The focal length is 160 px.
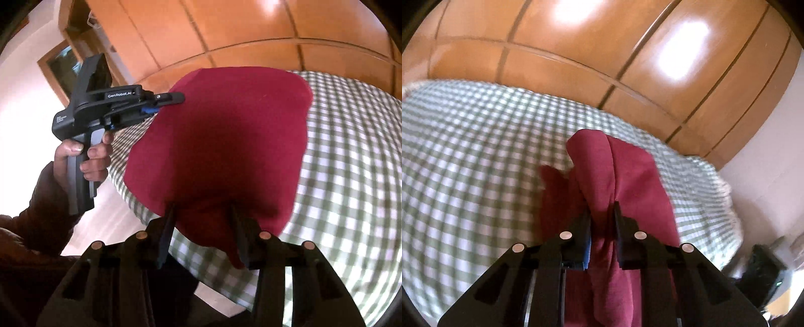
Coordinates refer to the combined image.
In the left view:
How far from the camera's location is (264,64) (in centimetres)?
45.1

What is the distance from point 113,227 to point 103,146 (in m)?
1.18

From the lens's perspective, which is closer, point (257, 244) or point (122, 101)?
point (257, 244)

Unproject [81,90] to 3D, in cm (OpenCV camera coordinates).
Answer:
(-13.7, -9.2, 12.4)

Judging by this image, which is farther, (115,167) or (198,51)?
(198,51)

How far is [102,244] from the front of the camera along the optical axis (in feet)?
0.23

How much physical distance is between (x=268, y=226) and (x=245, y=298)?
0.10 meters

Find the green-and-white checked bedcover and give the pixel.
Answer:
[352, 176]

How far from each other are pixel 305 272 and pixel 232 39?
67.9 centimetres

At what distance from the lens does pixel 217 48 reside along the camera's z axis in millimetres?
502

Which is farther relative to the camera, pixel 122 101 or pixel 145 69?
pixel 145 69

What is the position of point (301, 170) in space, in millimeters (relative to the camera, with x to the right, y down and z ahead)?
(148, 0, 190)

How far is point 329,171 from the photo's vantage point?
16.5 cm

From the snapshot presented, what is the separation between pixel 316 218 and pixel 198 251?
0.17 meters

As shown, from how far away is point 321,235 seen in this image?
0.12 meters

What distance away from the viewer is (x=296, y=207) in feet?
0.54

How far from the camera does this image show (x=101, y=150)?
6.51 inches

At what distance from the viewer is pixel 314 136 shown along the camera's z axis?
0.21 meters
